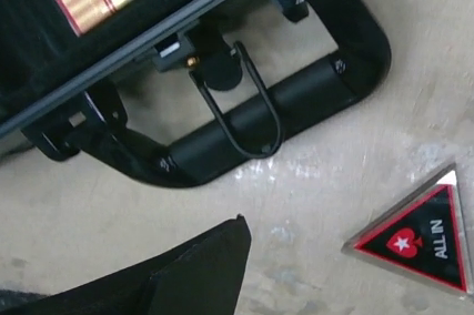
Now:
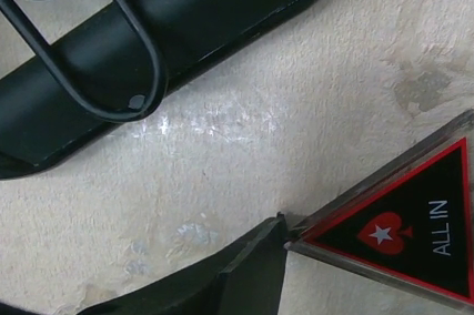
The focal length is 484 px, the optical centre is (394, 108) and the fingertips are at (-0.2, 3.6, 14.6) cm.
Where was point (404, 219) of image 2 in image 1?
[416, 232]
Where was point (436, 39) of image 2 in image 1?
[436, 121]
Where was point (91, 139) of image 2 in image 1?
[232, 168]
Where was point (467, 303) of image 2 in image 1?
[461, 291]
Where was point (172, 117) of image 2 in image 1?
[276, 158]
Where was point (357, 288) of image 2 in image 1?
[381, 280]
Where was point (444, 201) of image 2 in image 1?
[440, 220]
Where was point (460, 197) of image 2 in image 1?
[450, 219]
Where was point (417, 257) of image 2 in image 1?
[425, 259]
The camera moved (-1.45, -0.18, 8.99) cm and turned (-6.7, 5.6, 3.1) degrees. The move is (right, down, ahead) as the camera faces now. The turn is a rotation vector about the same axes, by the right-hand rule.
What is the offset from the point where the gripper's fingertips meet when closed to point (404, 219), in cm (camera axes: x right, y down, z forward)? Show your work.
Match in image 1: (416, 232)
Lens distortion: small
Without the rotation = (416, 232) rotated by (6.7, -5.6, -3.1) degrees = (374, 173)
Shift in y = 173 - 219 = -46 px
Pixels from centre = 173 - 108 = 65 px
Depth = (focal length * move down - pixels from centre * move ahead) / shift = (484 * (-0.18) - 65 * 8.99) / (-46) = (-87.12 - 584.35) / (-46) = -671.47 / (-46) = 14.6 cm
Right of the camera = (x - centre x) * depth / focal length = (404 - 394) * 14.6 / 484 = 0.3 cm
Down from the camera = (y - centre y) * depth / focal length = (219 - 108) * 14.6 / 484 = 3.3 cm
Offset = (right, down, depth) - fingertips = (0.3, 3.3, 14.6) - (-0.2, 3.6, 14.6) = (0.5, -0.3, 0.0) cm
Would the fingertips close on that exact spot? yes
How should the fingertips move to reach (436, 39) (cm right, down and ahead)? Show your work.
Match in image 1: (436, 121)
Lens distortion: small
Without the rotation = (436, 121) rotated by (6.7, -5.6, -3.1) degrees = (388, 63)
Shift in x = 388 - 436 = -48 px
Pixels from centre = 388 - 394 = -6 px
Depth = (focal length * move right - pixels from centre * move ahead) / shift = (484 * (-1.45) - (-6) * 8.99) / (-48) = (-701.8 - (-53.94)) / (-48) = -647.86 / (-48) = 13.5 cm
Right of the camera = (x - centre x) * depth / focal length = (436 - 394) * 13.5 / 484 = 1.2 cm
Down from the camera = (y - centre y) * depth / focal length = (39 - 108) * 13.5 / 484 = -1.9 cm
Offset = (right, down, depth) - fingertips = (1.2, -1.9, 13.5) - (-0.2, 3.6, 14.6) = (1.4, -5.5, -1.1) cm
Would the fingertips close on that exact spot? no
